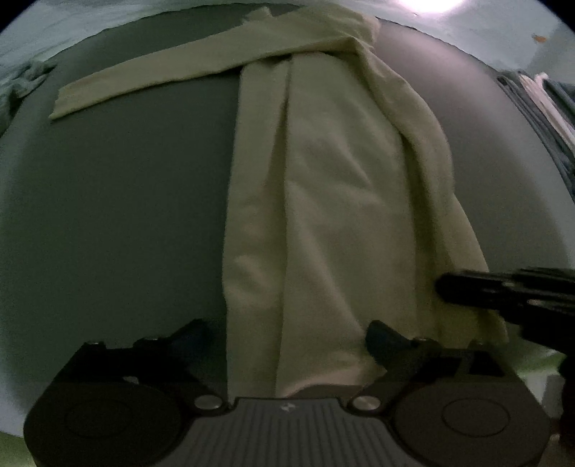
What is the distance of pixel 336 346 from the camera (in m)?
0.146

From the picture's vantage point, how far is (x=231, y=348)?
146 millimetres

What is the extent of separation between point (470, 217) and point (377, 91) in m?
0.151

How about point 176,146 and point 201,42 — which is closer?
point 176,146

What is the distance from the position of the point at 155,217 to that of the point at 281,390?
0.143 metres

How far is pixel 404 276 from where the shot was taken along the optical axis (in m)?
0.175

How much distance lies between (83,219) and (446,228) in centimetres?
28.7

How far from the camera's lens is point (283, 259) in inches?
6.70

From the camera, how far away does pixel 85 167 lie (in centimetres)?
18.8

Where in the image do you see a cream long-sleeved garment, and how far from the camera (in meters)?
[345, 187], 0.183 meters

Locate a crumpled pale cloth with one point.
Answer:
(22, 83)

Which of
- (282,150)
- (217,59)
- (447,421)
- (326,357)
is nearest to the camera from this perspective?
(447,421)

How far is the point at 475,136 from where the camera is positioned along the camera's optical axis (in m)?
0.256

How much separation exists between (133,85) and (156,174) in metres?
0.163

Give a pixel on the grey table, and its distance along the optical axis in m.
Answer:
(126,201), 0.179 m

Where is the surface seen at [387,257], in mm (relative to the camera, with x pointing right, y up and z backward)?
(68, 1, -175)

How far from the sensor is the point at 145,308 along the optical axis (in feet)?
0.504

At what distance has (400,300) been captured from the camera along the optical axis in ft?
0.544

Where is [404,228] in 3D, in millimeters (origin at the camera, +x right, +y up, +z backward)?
(86, 22, -184)

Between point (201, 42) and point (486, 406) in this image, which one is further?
point (201, 42)
